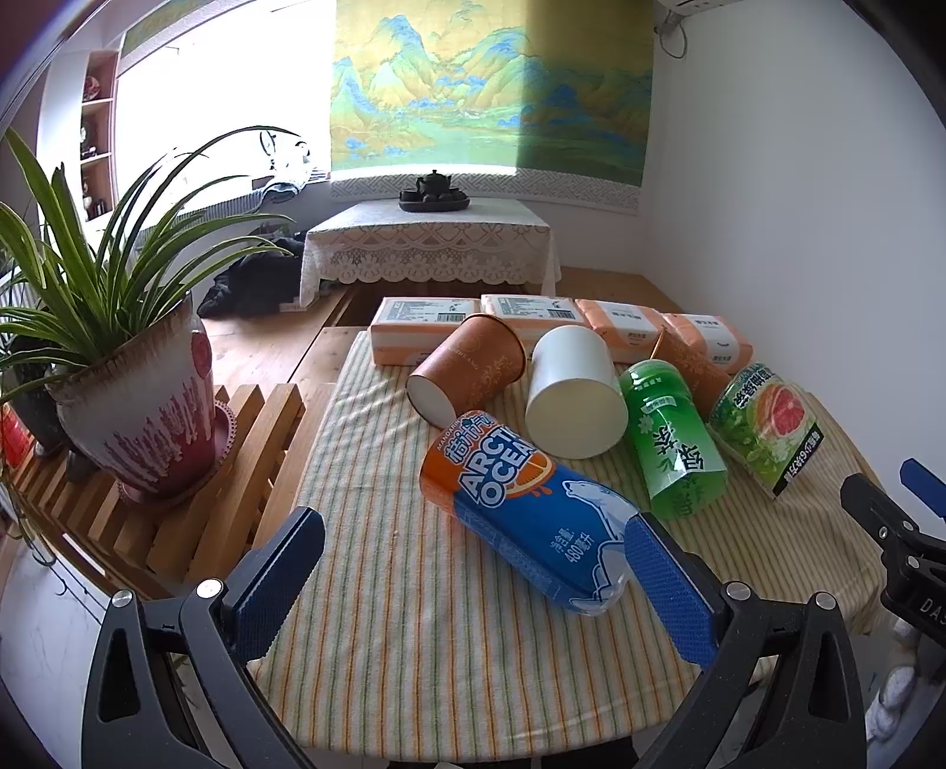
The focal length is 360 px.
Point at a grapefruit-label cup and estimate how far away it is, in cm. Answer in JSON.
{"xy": [768, 425], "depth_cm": 22.1}
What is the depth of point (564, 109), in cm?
120.1
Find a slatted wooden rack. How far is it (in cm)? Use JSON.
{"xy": [194, 508], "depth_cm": 23.5}
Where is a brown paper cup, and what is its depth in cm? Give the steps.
Pixel: (467, 370)
Endpoints: (422, 417), (511, 330)
Size in the image = √((511 - 422)² + (417 - 330)²) = 124 px
Actual size ≈ 10.3 cm
Distance = focal length · actual size / size in the image = 360 · 10.3 / 124 = 29.9 cm
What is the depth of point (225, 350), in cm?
99.5
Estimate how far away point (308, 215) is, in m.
1.441
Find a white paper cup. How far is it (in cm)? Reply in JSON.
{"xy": [574, 393], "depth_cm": 24.3}
